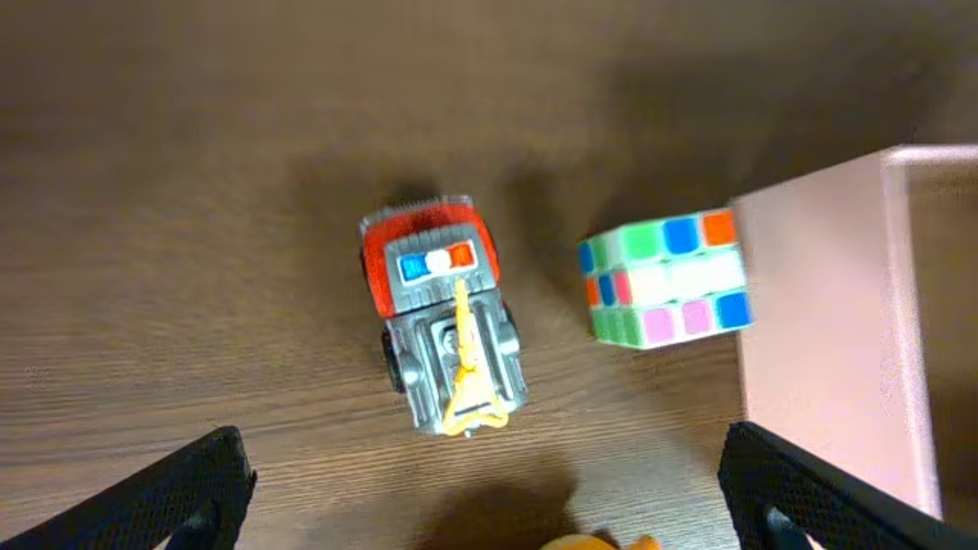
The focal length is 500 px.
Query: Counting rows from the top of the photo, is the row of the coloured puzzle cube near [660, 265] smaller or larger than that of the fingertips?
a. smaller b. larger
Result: a
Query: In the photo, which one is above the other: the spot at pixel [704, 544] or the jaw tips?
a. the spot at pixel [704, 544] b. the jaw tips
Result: b
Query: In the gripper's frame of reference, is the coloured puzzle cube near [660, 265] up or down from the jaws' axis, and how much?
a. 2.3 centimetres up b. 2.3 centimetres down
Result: b
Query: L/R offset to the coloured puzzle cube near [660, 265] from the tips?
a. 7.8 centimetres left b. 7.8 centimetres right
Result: b
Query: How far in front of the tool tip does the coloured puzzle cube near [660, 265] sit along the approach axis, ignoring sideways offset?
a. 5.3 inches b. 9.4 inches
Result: a
